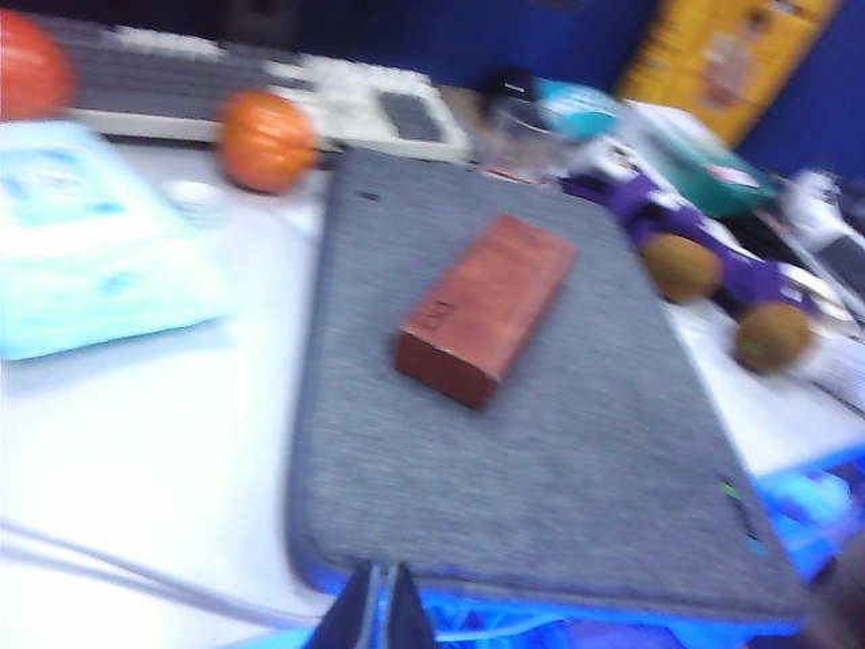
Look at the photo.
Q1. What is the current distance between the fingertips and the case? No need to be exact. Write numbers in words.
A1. eleven inches

